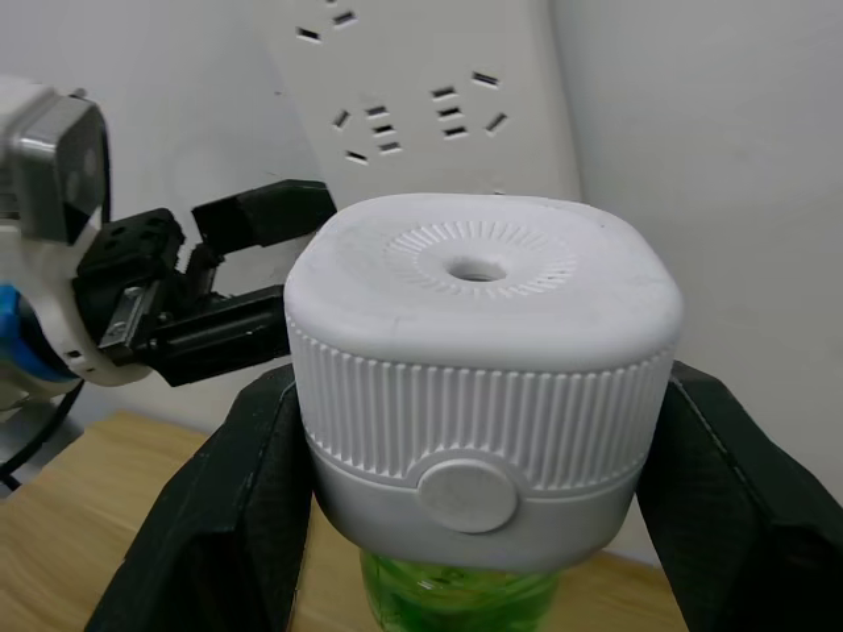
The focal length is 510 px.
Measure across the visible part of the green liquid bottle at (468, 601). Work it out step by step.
Physical size ≈ 3.4 cm
Endpoints: (366, 590), (545, 611)
Size in pixels = √((545 - 366)² + (611 - 590)²) = 180 px
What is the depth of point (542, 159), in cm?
15.8
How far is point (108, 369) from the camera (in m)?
0.175
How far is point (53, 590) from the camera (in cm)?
39.6
